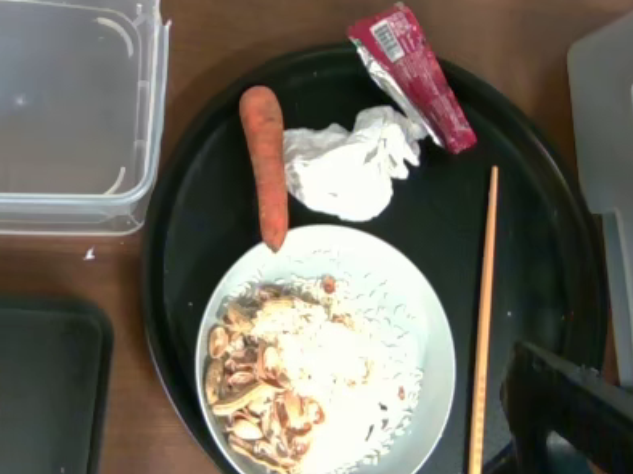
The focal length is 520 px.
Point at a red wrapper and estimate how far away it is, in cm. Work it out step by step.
Location: (389, 40)
Edges: (375, 16), (455, 152)
Span in pixels = √((455 - 375)² + (152 - 16)²) = 158 px
True span ≈ 12.8 cm
Depth = focal length × true span / span in pixels = 520 × 12.8 / 158 = 42.1 cm
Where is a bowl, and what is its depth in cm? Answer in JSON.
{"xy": [325, 249], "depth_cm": 38.6}
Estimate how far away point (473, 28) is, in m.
0.481
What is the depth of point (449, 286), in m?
0.411
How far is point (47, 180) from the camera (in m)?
0.369
